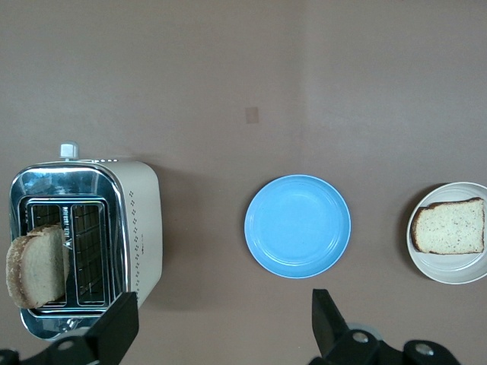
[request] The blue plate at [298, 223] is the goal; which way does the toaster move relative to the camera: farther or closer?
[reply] Farther
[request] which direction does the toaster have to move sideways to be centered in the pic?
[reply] Right
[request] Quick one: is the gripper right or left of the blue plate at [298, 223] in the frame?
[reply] Left
